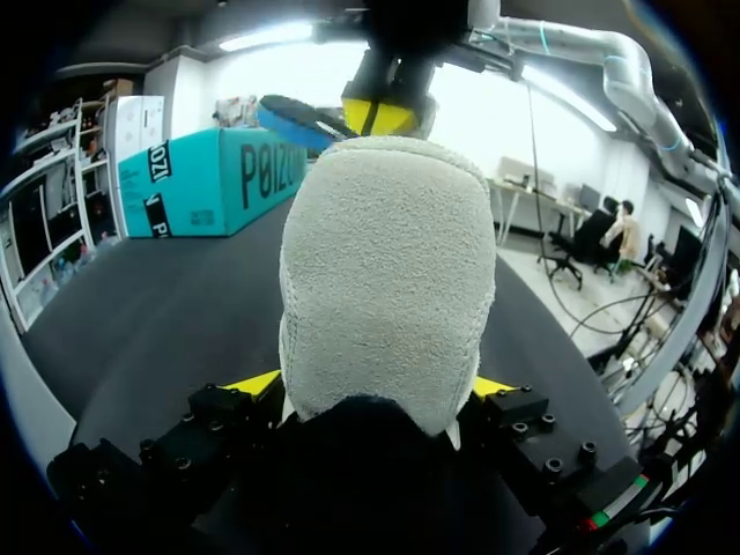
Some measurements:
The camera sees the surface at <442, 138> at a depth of 257.7 centimeters.
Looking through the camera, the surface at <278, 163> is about 41.9 centimeters away.
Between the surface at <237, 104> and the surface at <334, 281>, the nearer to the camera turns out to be the surface at <334, 281>.
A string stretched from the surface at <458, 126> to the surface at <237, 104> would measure 295.9 centimeters.
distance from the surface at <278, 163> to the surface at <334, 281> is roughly 46.3 centimeters
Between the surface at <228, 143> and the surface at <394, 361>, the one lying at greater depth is the surface at <228, 143>.
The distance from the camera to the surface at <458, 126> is 248.6 centimeters.
